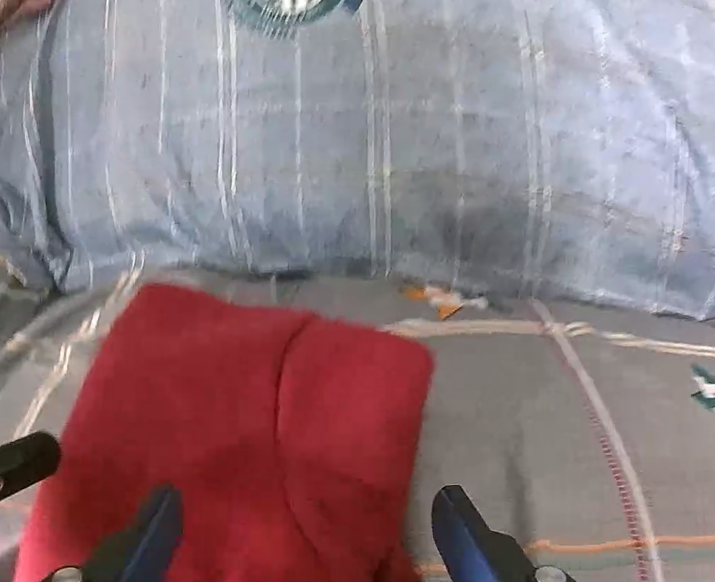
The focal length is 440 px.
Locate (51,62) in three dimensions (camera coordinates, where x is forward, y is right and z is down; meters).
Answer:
(0.425, -0.391, -0.337)

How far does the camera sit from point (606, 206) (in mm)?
388

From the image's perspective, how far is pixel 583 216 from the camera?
39.7cm

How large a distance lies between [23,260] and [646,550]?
0.667 metres

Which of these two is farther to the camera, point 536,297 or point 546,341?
point 536,297

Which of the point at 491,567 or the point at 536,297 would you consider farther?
the point at 536,297

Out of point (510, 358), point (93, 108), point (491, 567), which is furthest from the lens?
point (93, 108)

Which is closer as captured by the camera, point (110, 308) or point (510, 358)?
point (510, 358)

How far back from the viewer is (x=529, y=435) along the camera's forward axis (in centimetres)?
23.7

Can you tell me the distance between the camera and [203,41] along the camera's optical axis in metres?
0.409

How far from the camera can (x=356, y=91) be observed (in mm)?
409

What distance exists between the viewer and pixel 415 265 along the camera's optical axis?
447mm

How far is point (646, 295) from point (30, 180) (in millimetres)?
735

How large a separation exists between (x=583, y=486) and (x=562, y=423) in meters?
0.050

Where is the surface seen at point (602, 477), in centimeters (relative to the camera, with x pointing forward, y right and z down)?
(20.3, 14.4, 9.7)

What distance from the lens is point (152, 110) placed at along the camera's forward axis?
0.428m

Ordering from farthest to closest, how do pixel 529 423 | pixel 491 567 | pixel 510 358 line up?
1. pixel 510 358
2. pixel 529 423
3. pixel 491 567

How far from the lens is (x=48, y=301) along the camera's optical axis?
0.456 m

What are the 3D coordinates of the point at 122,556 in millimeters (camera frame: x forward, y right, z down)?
(63, -45, 50)

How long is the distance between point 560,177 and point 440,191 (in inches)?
4.94

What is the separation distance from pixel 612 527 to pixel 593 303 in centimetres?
28.7

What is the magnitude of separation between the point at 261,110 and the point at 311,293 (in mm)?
201

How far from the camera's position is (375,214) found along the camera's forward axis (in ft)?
1.420
